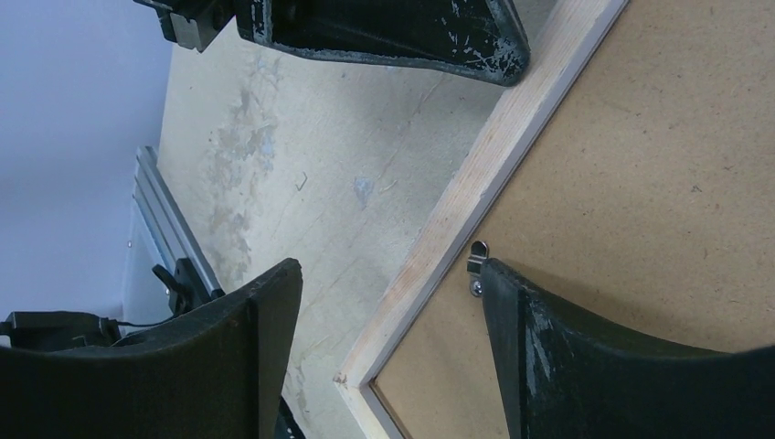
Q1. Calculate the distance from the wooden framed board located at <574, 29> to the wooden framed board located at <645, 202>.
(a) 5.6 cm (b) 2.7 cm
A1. a

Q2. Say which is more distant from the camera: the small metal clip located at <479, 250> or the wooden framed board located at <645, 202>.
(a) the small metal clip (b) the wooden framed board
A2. a

